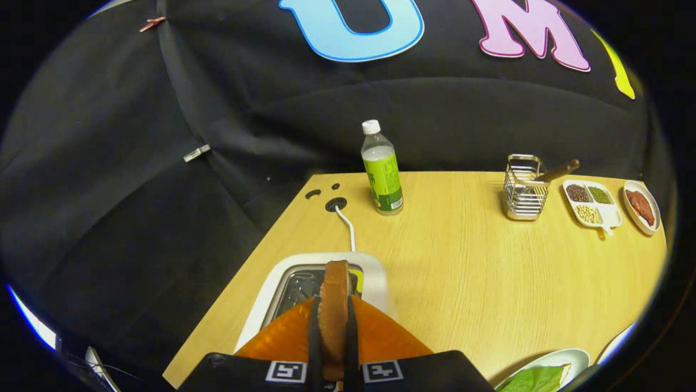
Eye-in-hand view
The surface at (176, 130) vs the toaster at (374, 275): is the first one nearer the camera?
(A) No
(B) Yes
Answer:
A
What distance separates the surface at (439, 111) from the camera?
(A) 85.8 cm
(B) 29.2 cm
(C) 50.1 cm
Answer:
C
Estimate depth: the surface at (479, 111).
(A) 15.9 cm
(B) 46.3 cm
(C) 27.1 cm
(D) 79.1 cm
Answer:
B
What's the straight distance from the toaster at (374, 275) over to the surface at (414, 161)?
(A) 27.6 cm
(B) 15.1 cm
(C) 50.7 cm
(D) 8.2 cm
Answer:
C
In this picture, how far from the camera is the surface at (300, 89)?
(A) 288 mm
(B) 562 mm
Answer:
B
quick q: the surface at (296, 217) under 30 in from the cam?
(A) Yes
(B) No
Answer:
A
